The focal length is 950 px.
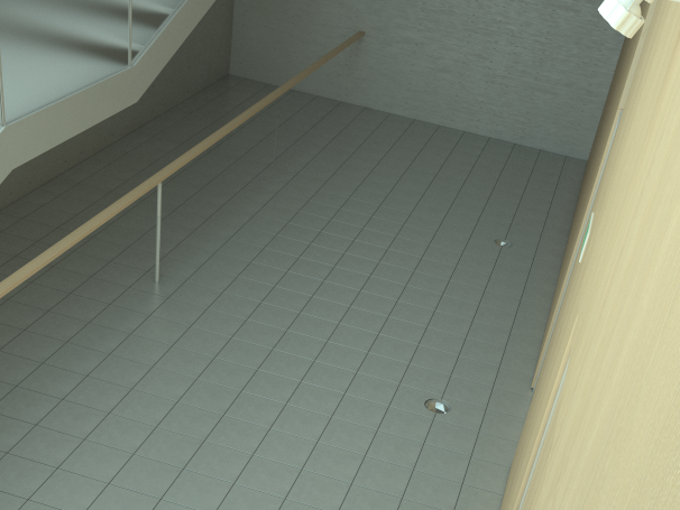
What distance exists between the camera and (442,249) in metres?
9.17

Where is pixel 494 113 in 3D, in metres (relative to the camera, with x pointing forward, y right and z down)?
(12.45, 1.90, -1.66)

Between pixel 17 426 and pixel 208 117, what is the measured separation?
20.9ft

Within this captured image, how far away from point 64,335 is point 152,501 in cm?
192

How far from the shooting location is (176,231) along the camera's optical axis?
8648 mm

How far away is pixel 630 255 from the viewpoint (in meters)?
2.09

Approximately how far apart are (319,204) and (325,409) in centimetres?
362

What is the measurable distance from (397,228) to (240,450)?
4.07 meters

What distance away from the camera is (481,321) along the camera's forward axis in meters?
7.95

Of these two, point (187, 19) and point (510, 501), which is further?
point (187, 19)

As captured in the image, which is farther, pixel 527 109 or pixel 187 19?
pixel 527 109

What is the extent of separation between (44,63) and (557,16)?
7.52 metres

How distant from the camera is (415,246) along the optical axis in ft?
30.0

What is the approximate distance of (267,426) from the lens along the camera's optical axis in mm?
6127

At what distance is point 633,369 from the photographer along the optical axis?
1.41 metres

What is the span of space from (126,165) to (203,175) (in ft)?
2.46

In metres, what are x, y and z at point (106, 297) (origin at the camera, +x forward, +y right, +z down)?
(7.38, -1.77, 0.33)

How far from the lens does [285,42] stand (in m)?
12.9

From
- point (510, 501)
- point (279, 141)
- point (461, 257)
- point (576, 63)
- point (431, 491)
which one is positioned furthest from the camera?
point (576, 63)

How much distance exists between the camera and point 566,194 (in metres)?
11.1

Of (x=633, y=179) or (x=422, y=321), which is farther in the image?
(x=422, y=321)

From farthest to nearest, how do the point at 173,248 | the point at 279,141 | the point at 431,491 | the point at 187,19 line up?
the point at 279,141 → the point at 173,248 → the point at 187,19 → the point at 431,491

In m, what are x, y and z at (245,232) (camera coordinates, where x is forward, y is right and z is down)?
(8.85, -0.85, -0.18)
